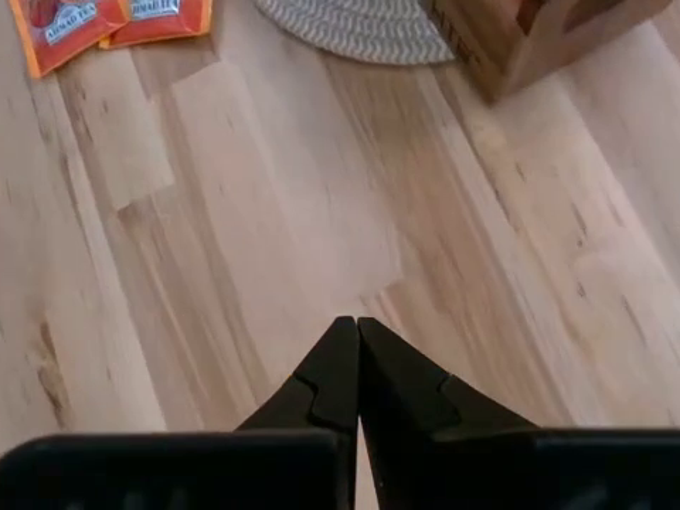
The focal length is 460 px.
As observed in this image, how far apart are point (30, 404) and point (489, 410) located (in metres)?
0.237

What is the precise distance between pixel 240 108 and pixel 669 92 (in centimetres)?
18.7

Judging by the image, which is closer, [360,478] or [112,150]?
[360,478]

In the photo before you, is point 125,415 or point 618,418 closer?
point 618,418

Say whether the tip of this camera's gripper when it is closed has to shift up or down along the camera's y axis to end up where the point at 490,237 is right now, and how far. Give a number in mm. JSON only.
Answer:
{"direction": "up", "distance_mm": 26}

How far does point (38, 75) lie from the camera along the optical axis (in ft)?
0.779

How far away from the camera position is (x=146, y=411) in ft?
0.682

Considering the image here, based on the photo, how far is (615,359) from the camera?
184 millimetres

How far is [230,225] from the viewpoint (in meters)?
0.215

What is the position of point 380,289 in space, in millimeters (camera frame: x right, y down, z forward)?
(17, 15, 201)

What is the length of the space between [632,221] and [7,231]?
0.972 ft

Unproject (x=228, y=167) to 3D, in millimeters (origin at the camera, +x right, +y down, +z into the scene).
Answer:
(-54, -42, 219)

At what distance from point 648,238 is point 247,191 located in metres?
0.171

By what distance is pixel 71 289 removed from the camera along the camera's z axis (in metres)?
0.222

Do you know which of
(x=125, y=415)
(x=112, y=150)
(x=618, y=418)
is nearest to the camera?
(x=618, y=418)

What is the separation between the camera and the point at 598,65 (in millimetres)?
200

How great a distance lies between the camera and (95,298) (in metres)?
0.219

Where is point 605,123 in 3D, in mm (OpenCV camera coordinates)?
(111, -55, 197)

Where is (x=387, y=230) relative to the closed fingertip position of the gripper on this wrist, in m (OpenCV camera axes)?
(0.015, -0.029, 0.094)

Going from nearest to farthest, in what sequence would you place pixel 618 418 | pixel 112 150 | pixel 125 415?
pixel 618 418 < pixel 125 415 < pixel 112 150

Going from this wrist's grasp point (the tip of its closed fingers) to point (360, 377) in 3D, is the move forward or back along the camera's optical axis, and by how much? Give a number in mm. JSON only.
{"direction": "back", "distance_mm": 28}

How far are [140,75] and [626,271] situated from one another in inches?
9.61

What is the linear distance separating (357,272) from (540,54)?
0.111 m

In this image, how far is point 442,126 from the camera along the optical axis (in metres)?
0.207

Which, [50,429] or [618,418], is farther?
[50,429]

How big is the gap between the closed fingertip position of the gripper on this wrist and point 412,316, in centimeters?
9.2

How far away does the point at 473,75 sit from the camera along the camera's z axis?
203 millimetres
